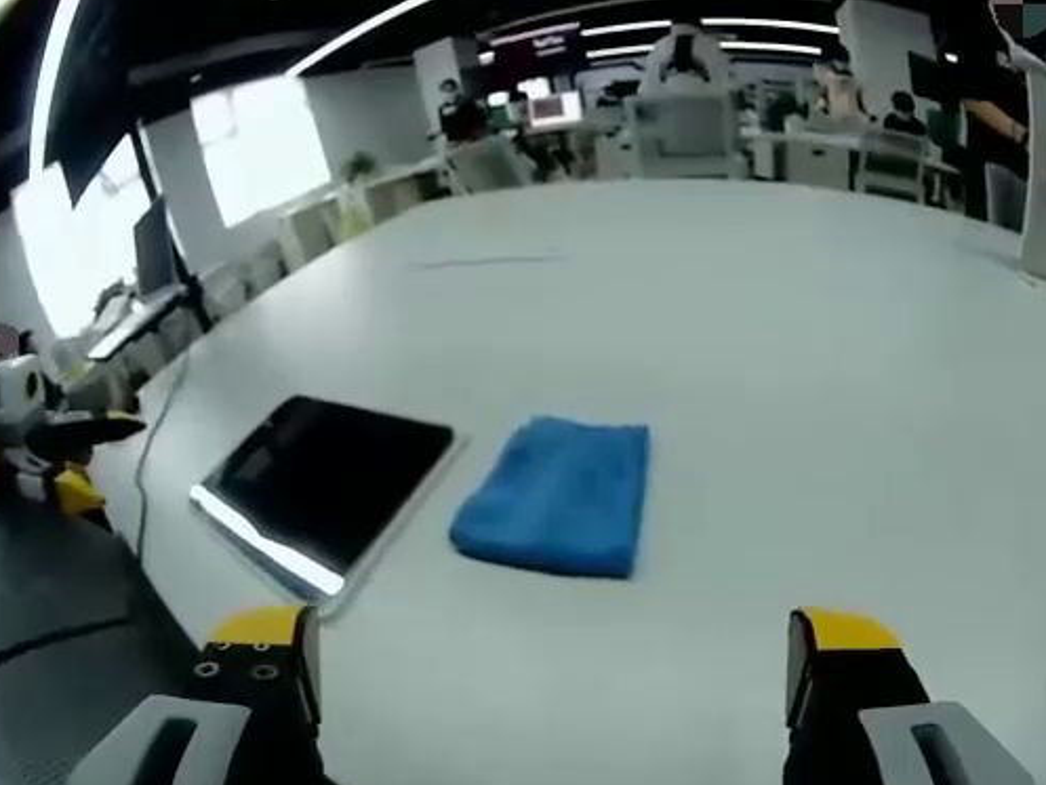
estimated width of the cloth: 9 cm
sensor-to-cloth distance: 23 cm
